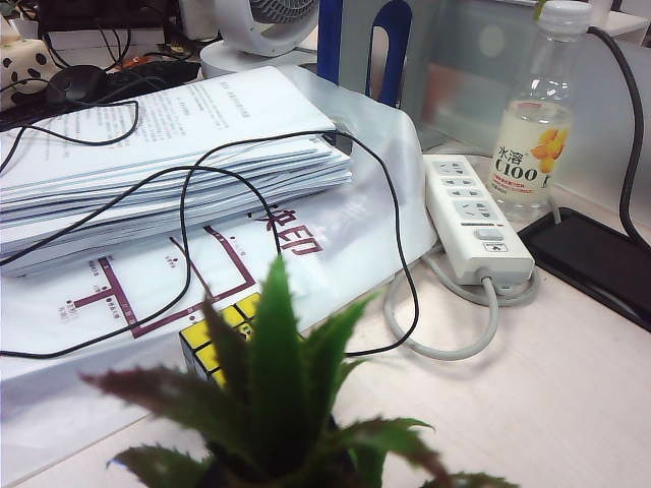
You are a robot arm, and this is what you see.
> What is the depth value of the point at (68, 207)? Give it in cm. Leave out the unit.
36.4
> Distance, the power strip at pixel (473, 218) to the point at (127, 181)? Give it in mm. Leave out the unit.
295
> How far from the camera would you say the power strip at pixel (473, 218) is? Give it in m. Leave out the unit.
0.411
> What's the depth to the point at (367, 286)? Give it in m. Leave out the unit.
0.365
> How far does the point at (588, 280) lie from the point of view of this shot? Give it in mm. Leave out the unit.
408
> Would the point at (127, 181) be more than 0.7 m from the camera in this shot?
No.
